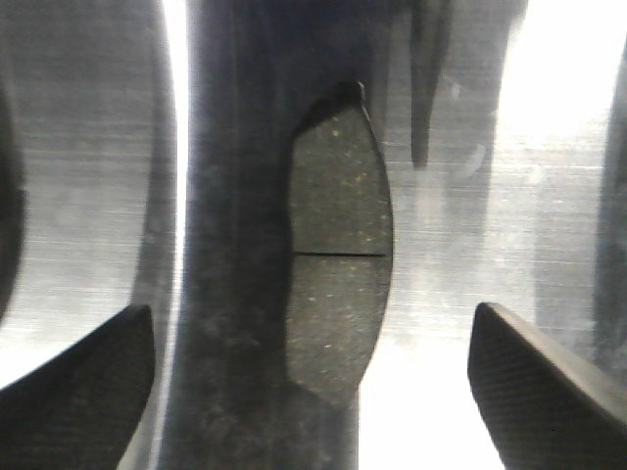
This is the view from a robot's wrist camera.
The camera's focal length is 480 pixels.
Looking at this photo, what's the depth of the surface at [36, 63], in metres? 0.179 m, roughly.
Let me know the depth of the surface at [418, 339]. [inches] 7.4 in.
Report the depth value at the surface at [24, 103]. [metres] Somewhere near 0.182 m.
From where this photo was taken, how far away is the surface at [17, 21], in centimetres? The camera is 17.7 cm from the surface at [17, 21].
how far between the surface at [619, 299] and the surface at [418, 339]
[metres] Straight line: 0.074 m.
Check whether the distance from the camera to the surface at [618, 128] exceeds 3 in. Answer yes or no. yes
